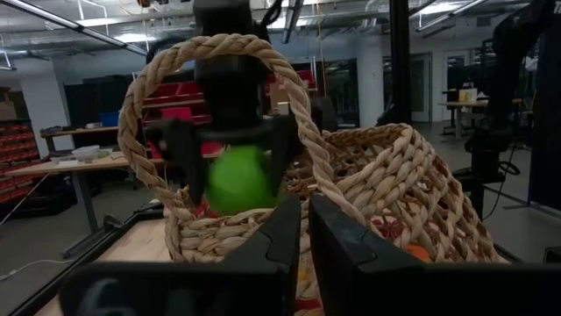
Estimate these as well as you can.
### Pick the farther one: point column 172, row 56 or point column 366, row 93.
(A) point column 172, row 56 (B) point column 366, row 93
(B)

### What's the camera's distance to point column 156, row 291?
0.1ft

### Straight-line distance, point column 311, row 236 to point column 156, row 291?
(A) 0.4ft (B) 0.2ft
(B)

### i need the depth for point column 63, row 82
(A) 15.7ft (B) 27.1ft
(A)

### Tell me how far into the scene point column 379, row 45 sits, measured from the camera.
(A) 11.6ft (B) 16.3ft (C) 8.3ft
(B)

### depth of point column 311, row 236
(A) 0.2ft (B) 0.5ft (C) 0.3ft (D) 0.1ft
(C)

### Give me the range from the camera to point column 472, row 66.
(A) 7.9ft (B) 66.5ft (C) 16.0ft (D) 32.7ft
(C)

